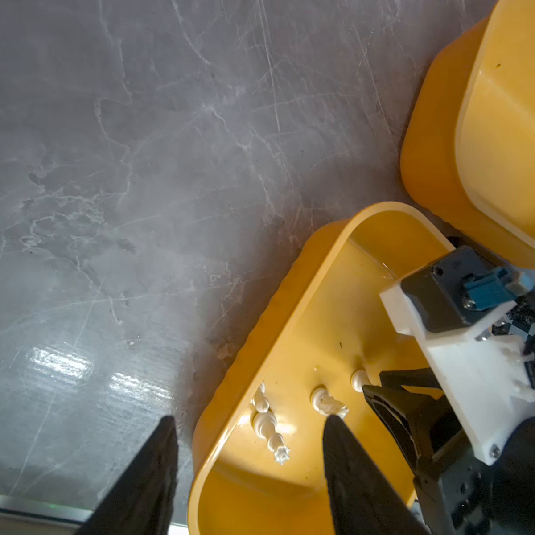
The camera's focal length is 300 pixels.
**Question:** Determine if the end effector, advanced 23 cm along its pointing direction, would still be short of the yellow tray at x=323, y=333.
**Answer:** no

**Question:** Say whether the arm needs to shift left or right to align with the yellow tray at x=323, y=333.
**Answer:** right

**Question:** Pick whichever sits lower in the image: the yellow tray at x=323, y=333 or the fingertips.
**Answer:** the fingertips

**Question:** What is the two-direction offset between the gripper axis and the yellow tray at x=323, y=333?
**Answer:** 6.4 cm to the right and 7.9 cm down

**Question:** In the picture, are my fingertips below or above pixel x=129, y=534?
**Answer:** above

